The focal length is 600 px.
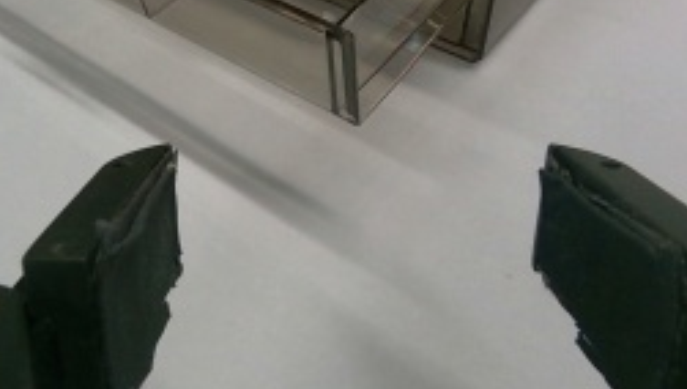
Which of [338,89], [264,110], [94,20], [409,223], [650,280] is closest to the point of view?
[650,280]

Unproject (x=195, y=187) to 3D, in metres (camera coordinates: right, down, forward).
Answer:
(-0.045, -0.002, 0.180)

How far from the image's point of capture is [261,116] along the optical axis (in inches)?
7.76

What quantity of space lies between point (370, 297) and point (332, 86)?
0.056 metres

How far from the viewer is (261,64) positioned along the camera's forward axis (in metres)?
0.157

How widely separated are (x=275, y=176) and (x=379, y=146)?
34 millimetres

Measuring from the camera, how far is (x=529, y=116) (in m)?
0.197

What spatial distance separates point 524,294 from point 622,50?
0.360ft

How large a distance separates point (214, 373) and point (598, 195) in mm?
100

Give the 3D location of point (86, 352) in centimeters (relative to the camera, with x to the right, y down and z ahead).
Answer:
(-3.0, 1.8, 6.8)

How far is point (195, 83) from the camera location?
0.207 m

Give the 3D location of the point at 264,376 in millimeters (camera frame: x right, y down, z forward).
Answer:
(-20, 44, 147)

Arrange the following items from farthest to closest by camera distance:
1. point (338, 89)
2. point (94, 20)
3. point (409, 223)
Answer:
1. point (94, 20)
2. point (409, 223)
3. point (338, 89)

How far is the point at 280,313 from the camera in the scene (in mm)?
156

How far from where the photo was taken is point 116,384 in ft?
0.232

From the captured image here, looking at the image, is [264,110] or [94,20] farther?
[94,20]

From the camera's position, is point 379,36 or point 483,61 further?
point 483,61

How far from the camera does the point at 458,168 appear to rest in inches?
7.24

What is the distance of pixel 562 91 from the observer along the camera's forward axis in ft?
0.668

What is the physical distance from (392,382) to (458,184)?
0.206ft

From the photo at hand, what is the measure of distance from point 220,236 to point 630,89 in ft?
0.474

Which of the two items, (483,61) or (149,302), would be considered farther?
(483,61)

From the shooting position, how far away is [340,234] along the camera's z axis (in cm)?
17.0
